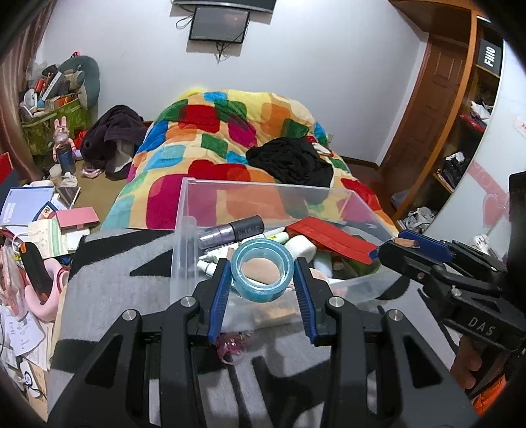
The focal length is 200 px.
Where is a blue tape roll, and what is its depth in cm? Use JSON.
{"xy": [265, 249], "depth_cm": 13.2}
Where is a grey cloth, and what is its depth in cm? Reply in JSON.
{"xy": [119, 269], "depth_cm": 17.7}
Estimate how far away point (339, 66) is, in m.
1.35
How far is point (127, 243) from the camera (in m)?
0.21
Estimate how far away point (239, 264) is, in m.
0.12
